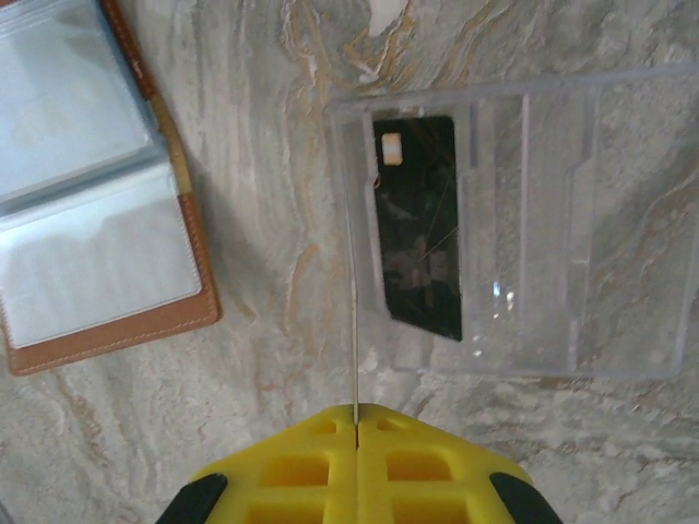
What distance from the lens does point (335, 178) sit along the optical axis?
0.626 ft

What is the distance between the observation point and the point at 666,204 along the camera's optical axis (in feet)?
0.620

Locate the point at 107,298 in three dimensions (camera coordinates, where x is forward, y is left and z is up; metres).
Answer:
(0.188, 0.108, -0.016)

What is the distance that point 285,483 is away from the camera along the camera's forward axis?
0.238 ft

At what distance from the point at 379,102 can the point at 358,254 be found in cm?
6.9

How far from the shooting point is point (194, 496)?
0.191ft

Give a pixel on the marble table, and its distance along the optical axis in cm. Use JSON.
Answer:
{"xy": [273, 273], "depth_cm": 20.8}

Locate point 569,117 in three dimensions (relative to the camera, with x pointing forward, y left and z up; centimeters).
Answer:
(17.8, -9.2, 6.1)

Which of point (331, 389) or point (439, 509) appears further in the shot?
point (331, 389)

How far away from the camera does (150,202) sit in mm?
183

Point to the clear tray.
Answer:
[623, 218]

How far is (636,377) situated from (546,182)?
0.119m

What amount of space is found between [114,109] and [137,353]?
126 mm

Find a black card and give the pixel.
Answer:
(421, 229)

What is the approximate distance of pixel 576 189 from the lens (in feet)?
0.618

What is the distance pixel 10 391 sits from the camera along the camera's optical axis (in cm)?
24.0

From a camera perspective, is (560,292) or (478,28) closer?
(478,28)

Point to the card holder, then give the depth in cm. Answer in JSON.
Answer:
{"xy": [98, 218], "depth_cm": 18.7}

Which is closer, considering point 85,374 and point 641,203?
point 641,203

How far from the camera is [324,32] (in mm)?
170

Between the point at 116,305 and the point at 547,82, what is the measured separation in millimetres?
207
